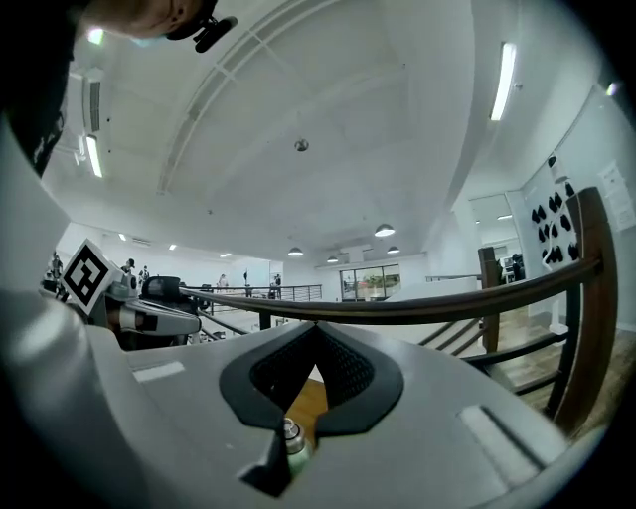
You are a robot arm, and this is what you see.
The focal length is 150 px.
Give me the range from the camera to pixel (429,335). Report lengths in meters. About 1.363 meters
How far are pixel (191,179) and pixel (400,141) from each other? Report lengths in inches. About 184.0 inches
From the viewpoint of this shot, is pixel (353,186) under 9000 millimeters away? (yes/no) Yes
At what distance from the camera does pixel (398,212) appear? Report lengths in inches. About 184.6 inches
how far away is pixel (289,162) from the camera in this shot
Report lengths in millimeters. About 2817 millimeters
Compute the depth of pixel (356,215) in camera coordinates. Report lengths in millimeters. About 4924 millimeters
